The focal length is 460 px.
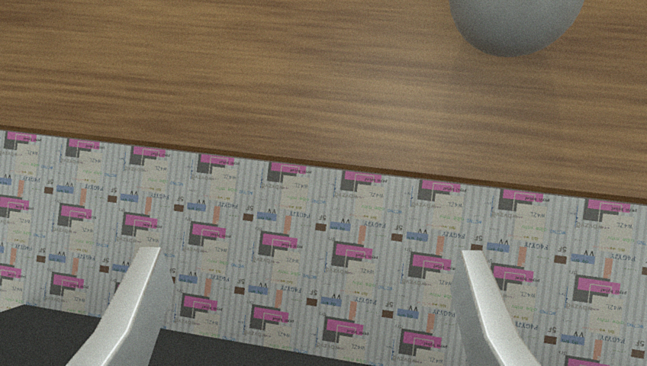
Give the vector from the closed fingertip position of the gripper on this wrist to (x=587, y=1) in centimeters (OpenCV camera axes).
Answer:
(9.5, -8.6, 3.7)

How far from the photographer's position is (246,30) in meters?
0.178

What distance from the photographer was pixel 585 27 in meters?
0.160

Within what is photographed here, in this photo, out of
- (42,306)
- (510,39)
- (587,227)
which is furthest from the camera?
(42,306)

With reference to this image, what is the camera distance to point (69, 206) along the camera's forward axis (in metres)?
1.001

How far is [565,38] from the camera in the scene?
0.529 ft

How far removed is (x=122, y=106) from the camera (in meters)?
0.185

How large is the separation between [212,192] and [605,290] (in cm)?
77.2

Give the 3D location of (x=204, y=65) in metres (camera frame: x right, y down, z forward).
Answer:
(-0.046, -0.046, 0.180)

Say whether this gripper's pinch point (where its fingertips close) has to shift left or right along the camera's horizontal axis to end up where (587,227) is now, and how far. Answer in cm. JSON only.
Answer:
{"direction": "right", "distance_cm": 48.9}

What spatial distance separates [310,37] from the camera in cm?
17.4

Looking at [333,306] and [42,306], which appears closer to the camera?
[333,306]

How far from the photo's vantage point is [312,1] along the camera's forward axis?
174 mm

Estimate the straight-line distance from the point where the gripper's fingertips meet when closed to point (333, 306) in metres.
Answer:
0.825

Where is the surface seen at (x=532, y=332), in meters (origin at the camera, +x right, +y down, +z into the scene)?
(0.391, 0.278, 0.865)

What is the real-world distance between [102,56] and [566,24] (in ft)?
0.550

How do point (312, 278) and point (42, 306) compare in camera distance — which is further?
point (42, 306)

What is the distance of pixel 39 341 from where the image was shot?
83.4 centimetres

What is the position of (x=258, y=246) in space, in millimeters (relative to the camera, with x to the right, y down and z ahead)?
(-132, 129, 941)

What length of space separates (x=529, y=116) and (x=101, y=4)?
0.558ft

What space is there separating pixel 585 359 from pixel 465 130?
879 millimetres

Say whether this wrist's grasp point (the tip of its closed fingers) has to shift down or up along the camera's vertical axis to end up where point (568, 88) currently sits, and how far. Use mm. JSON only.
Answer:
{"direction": "up", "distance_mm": 56}

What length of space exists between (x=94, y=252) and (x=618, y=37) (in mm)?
1041

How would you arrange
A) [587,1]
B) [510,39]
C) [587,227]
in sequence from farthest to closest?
[587,227]
[587,1]
[510,39]

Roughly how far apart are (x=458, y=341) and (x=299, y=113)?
82.5 cm

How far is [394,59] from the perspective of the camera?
170 millimetres
